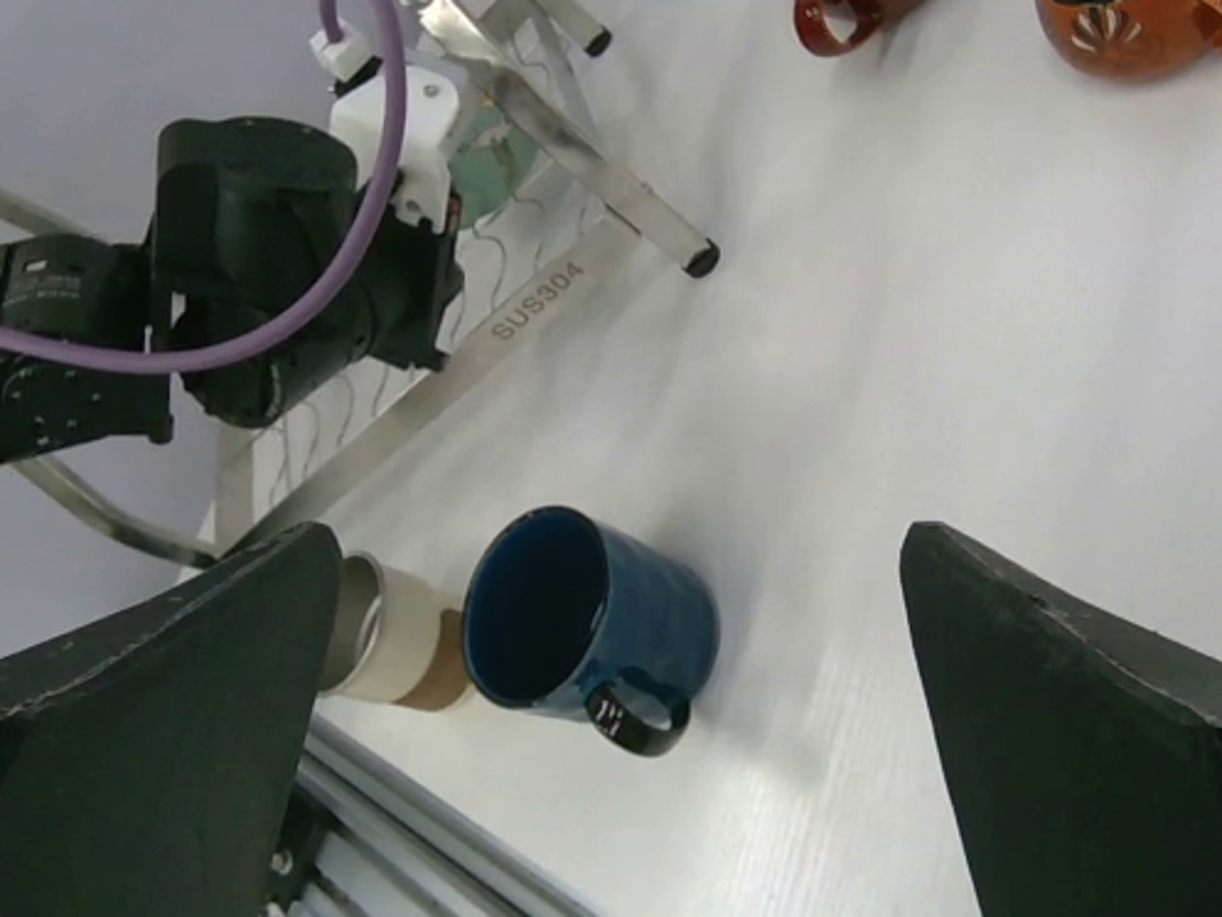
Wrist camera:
Lengthwise, the navy mug comes in at around 11.5 cm.
Measured across, the navy mug comes to 7.9 cm.
Measured from the camera, the navy mug is 46.9 cm away.
